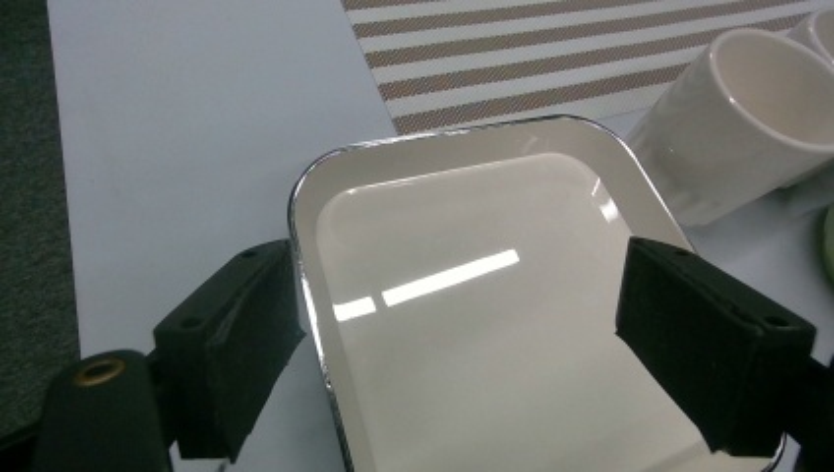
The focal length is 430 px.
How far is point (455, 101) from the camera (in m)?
0.224
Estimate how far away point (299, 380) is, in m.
0.154
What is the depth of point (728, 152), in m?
0.165
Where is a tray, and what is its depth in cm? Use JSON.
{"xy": [473, 197], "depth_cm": 19.7}
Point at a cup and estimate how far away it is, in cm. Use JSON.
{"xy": [748, 118], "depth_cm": 15.4}
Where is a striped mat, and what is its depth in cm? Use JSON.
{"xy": [549, 50], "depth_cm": 25.5}
